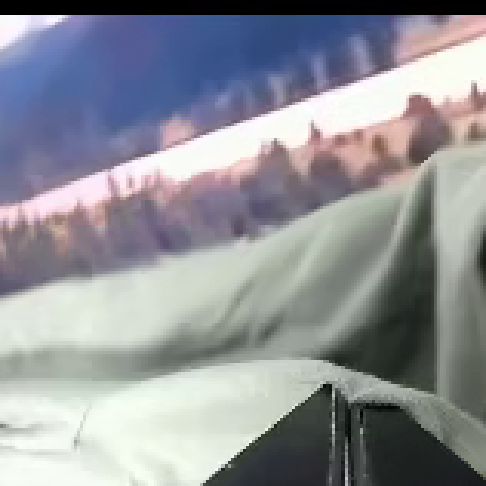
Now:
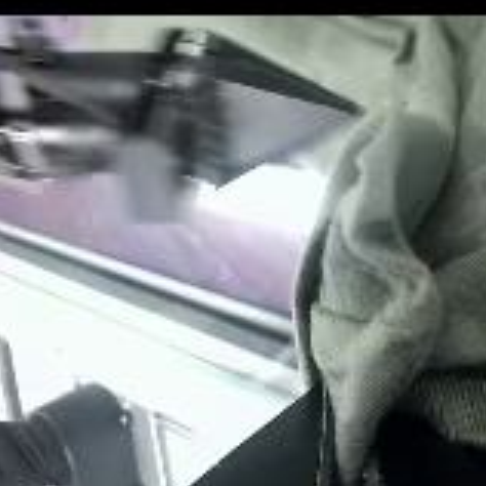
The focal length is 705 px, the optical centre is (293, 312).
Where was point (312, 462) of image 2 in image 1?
on the gripper
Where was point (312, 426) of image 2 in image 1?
on the gripper
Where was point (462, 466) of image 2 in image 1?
on the gripper
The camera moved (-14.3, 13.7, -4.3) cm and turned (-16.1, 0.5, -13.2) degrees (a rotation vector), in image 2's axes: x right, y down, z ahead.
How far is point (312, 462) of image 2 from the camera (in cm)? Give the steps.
In image 1: it moves with the camera, so can't triangulate
Depth ≈ 12.6 cm
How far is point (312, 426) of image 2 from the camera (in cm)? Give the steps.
In image 1: it moves with the camera, so can't triangulate
Depth ≈ 14.1 cm
